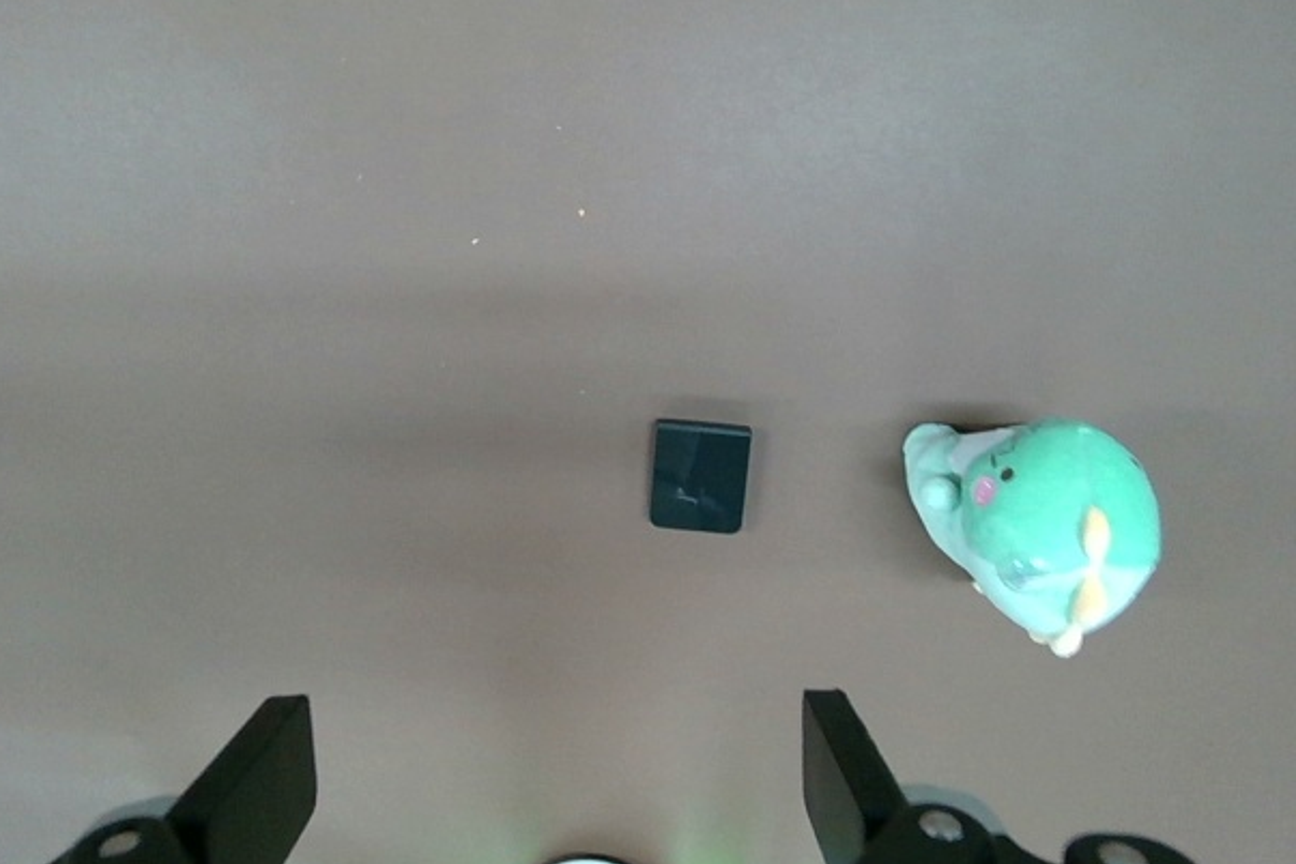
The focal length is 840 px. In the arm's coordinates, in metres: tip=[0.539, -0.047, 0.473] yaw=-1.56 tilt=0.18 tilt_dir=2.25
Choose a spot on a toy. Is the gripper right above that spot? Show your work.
Toy: pixel (1045, 508)
Where the gripper would land: (684, 340)
Error right in the image ≈ 0.203 m
Error up in the image ≈ -0.063 m
Image right, in the arm's axes = (cos(yaw), sin(yaw)) = (cos(-1.56), sin(-1.56)) = (0.011, -1.000)
Image up, in the arm's axes = (-sin(yaw), cos(yaw)) = (1.000, 0.011)
Move = error right · image right + error up · image up = 0.203 · (0.011, -1.000) + (-0.063) · (1.000, 0.011) = (-0.061, -0.204) m
Goal = tip + move = (0.539, -0.047) + (-0.061, -0.204) = (0.478, -0.251) m
Length of the move = √((-0.061)² + (-0.204)²) = 0.213 m
Lined up (within 0.02 m)? 0.213 ≥ 0.02, so no
